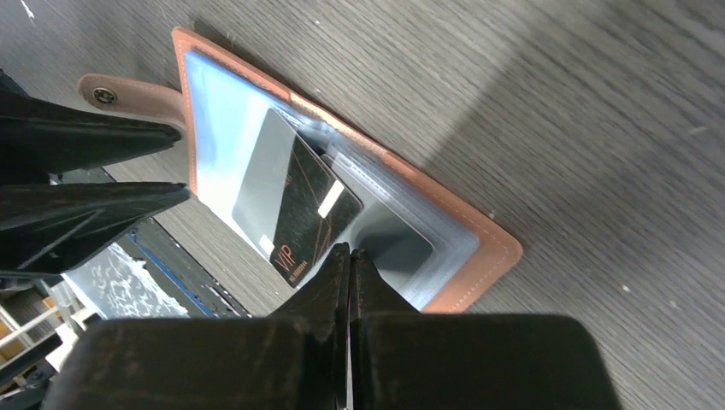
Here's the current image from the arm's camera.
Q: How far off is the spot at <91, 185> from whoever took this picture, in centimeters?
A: I'd say 16.0 cm.
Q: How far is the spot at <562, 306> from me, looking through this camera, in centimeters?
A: Approximately 12.7 cm.
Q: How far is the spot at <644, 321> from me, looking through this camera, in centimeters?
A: Somewhere near 11.4 cm.
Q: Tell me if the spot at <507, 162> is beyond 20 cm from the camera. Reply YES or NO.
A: NO
